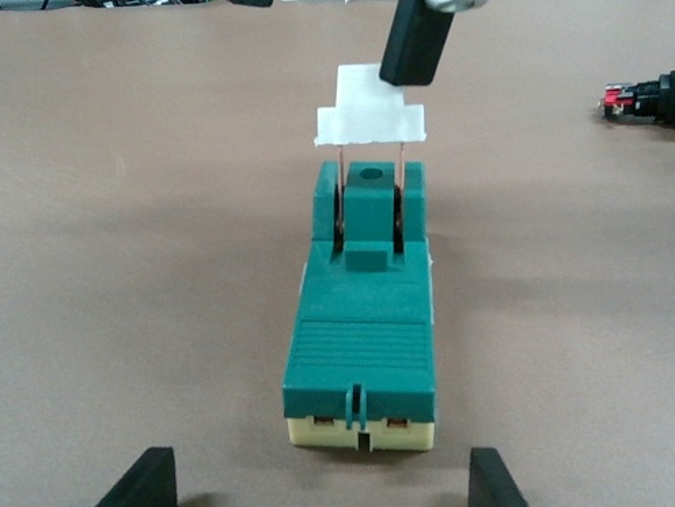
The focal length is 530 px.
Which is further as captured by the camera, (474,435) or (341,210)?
(341,210)

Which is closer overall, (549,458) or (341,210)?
(549,458)

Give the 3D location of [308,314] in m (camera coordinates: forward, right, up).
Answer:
(0.169, -0.009, -0.020)

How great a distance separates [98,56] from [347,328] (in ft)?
1.566

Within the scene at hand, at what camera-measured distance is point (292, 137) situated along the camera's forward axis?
0.350m

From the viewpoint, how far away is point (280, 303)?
0.719ft

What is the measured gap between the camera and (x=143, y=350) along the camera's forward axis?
0.202m

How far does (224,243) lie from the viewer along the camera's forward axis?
0.842ft

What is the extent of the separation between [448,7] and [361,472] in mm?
153

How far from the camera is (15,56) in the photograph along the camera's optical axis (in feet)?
1.752

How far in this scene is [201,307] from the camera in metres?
0.220

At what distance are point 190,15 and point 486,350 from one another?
0.595 meters

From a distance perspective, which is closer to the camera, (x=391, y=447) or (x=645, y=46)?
(x=391, y=447)

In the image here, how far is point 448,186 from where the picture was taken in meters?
0.290

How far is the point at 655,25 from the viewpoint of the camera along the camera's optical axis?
1.730 feet

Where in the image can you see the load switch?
(360,320)

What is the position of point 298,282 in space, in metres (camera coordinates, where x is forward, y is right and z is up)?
(0.230, -0.017, -0.013)

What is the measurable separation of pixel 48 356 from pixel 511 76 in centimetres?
38.3
